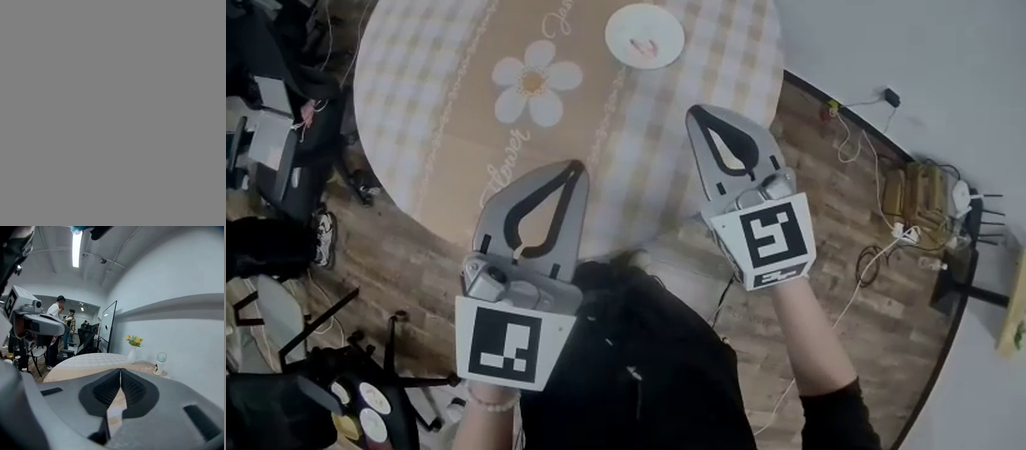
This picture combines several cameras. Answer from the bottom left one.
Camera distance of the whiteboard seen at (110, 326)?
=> 1438 millimetres
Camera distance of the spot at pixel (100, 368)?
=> 547 millimetres
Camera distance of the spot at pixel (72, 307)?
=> 5124 millimetres
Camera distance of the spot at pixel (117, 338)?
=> 1794 millimetres
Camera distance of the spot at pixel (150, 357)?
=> 782 millimetres
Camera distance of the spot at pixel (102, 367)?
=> 571 millimetres
